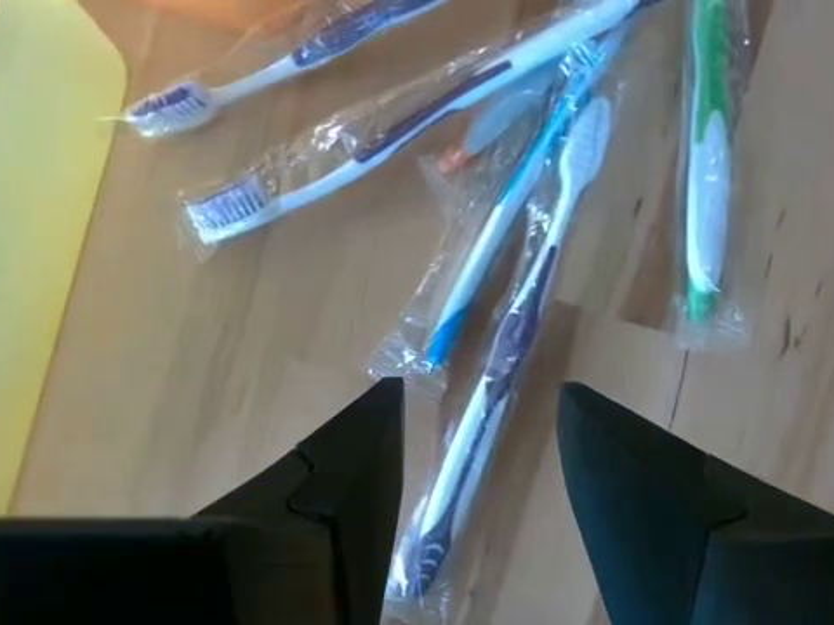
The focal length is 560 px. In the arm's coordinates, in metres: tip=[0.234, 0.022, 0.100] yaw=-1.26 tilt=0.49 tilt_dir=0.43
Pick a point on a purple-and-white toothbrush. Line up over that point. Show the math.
Purple-and-white toothbrush: at (471, 460)
Going straight down, the gripper lands at: (476, 406)
Offset right in the picture ≈ -0.002 m
Offset up in the picture ≈ -0.018 m
Picture right, in the arm's axes = (cos(yaw), sin(yaw)) = (cos(-1.26), sin(-1.26)) = (0.306, -0.952)
Picture up, in the arm's axes = (-sin(yaw), cos(yaw)) = (0.952, 0.306)
Move = offset right × picture right + offset up × picture up = -0.002 × (0.306, -0.952) + (-0.018) × (0.952, 0.306) = (-0.018, -0.004) m
Goal = tip + move = (0.234, 0.022) + (-0.018, -0.004) = (0.216, 0.018) m
Length of the move = √((-0.018)² + (-0.004)²) = 0.018 m
Already lined up (within 0.02 m)? 0.018 < 0.02, so yes
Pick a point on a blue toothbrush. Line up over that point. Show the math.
Blue toothbrush: at (480, 259)
Going straight down, the gripper lands at: (476, 406)
Offset right in the picture ≈ 0.002 m
Offset up in the picture ≈ 0.050 m
Picture right, in the arm's axes = (cos(yaw), sin(yaw)) = (cos(-1.26), sin(-1.26)) = (0.306, -0.952)
Picture up, in the arm's axes = (-sin(yaw), cos(yaw)) = (0.952, 0.306)
Move = offset right × picture right + offset up × picture up = 0.002 × (0.306, -0.952) + 0.050 × (0.952, 0.306) = (0.048, 0.013) m
Goal = tip + move = (0.234, 0.022) + (0.048, 0.013) = (0.282, 0.035) m
Length of the move = √(0.048² + 0.013²) = 0.050 m
Already lined up (within 0.02 m)? 0.050 ≥ 0.02, so no
